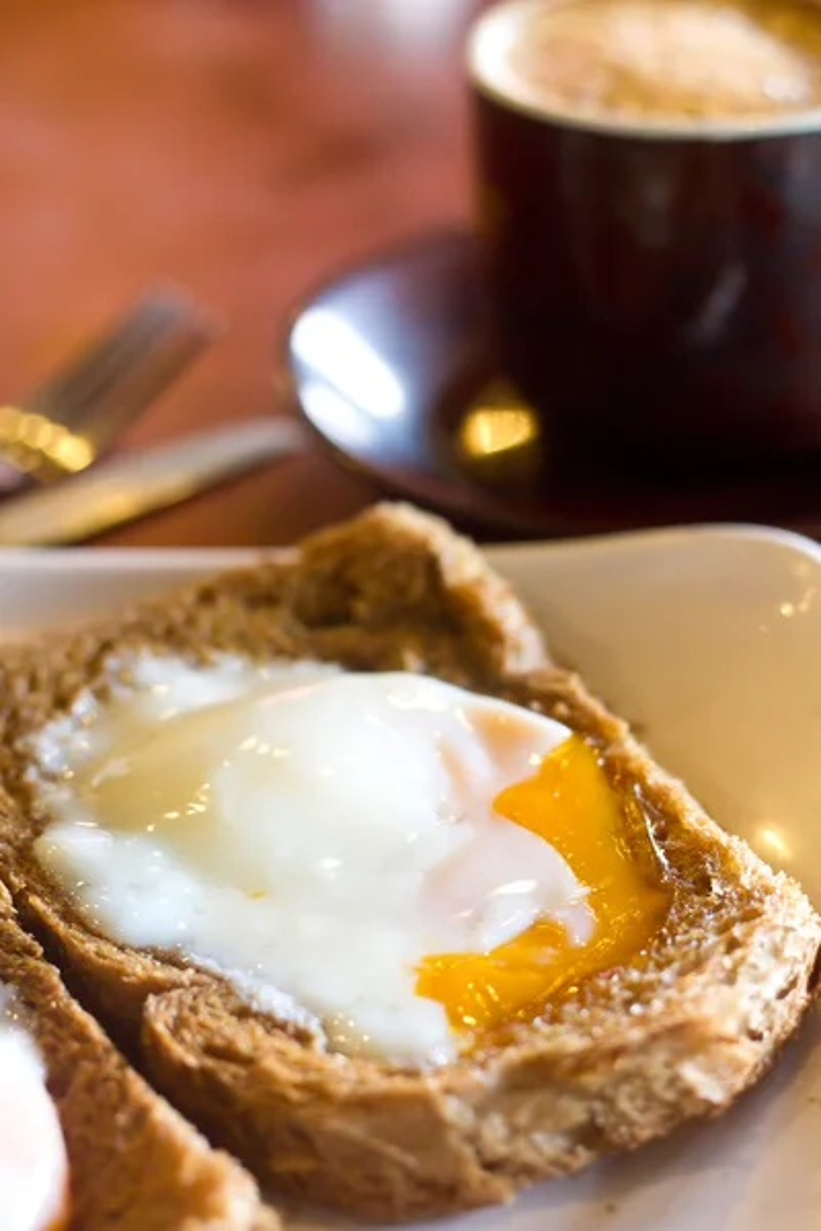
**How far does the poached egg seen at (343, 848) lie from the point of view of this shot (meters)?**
0.277

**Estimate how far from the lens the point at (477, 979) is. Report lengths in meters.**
0.265

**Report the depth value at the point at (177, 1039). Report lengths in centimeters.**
26.1

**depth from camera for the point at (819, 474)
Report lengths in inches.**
14.1

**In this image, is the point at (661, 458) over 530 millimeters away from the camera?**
No

